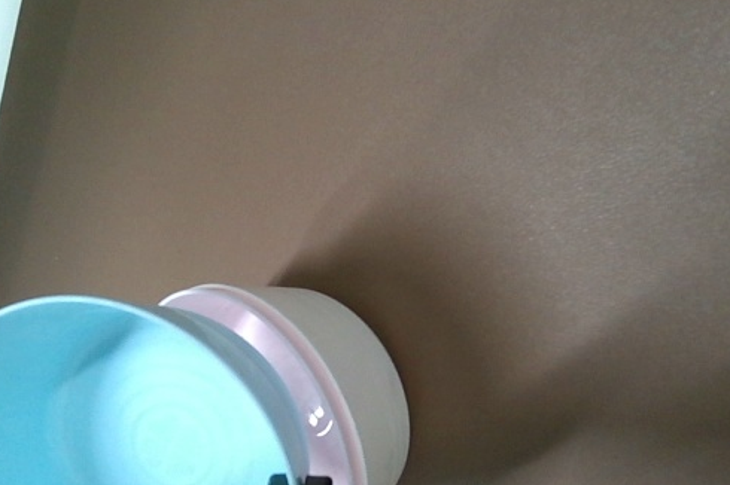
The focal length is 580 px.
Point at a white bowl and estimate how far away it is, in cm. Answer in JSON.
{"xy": [367, 378], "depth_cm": 19.4}
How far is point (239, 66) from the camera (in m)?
0.24
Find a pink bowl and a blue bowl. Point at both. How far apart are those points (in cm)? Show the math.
Pink bowl: pixel (297, 375), depth: about 17.6 cm
Blue bowl: pixel (84, 448), depth: about 19.7 cm
Offset in the image plane: about 8.0 cm
Depth offset = 19.7 - 17.6 = 2.1 cm
Distance = sqrt(offset in the image plane^2 + depth offset^2) = sqrt(8.0^2 + 2.1^2) = 8.3 cm
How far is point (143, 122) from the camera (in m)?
0.29
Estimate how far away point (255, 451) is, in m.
0.19
